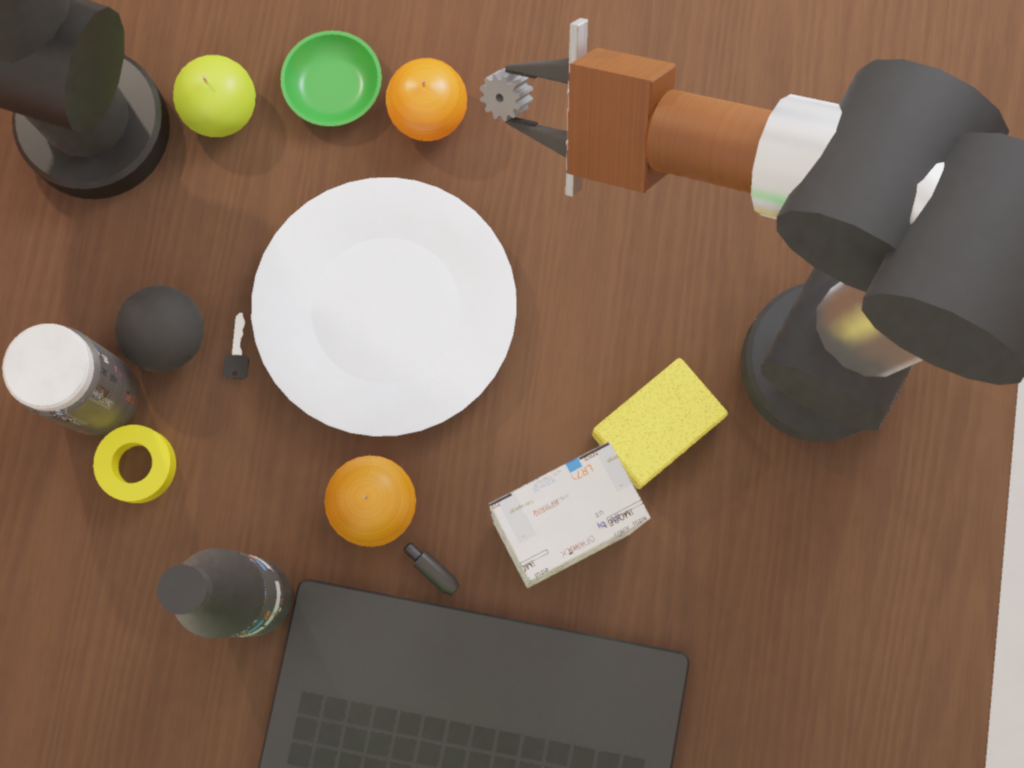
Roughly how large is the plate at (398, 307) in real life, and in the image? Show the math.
Physical size ≈ 20.7 cm
Edges: (252, 307), (515, 307)
Size in pixels = 515 − 252 = 263 px
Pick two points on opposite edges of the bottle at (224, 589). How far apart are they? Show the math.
Physical size ≈ 5.8 cm
Edges: (224, 549), (224, 637)
Size in pixels = 637 − 549 = 88 px
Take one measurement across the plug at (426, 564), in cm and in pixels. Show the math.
Physical size ≈ 5.0 cm
Edges: (407, 546), (454, 590)
Size in pixels = √((454 − 407)² + (590 − 546)²) = 64 px
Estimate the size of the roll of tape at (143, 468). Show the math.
Physical size ≈ 6.4 cm
Edges: (98, 446), (170, 482)
Size in pixels = √((170 − 98)² + (482 − 446)²) = 80 px
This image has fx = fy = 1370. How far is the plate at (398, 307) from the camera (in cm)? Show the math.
Depth = focal length × physical size / size in pixels = 1370 × 20.7 / 263 = 107.8 cm
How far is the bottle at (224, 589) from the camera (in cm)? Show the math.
Depth = focal length × physical size / size in pixels = 1370 × 5.8 / 88 = 90.3 cm
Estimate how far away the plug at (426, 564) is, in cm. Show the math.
Depth = focal length × physical size / size in pixels = 1370 × 5.0 / 64 = 107.0 cm
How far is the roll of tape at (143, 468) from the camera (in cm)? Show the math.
Depth = focal length × physical size / size in pixels = 1370 × 6.4 / 80 = 109.6 cm
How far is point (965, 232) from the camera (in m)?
0.703
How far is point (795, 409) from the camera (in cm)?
104.8
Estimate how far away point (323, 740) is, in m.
1.028
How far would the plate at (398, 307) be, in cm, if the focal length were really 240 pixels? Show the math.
Depth = focal length × physical size / size in pixels = 240 × 20.7 / 263 = 18.9 cm
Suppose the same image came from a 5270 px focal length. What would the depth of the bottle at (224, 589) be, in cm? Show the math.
Depth = focal length × physical size / size in pixels = 5270 × 5.8 / 88 = 347.3 cm
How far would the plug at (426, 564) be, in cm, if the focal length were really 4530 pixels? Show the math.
Depth = focal length × physical size / size in pixels = 4530 × 5.0 / 64 = 353.9 cm
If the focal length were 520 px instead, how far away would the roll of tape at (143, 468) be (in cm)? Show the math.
Depth = focal length × physical size / size in pixels = 520 × 6.4 / 80 = 41.6 cm
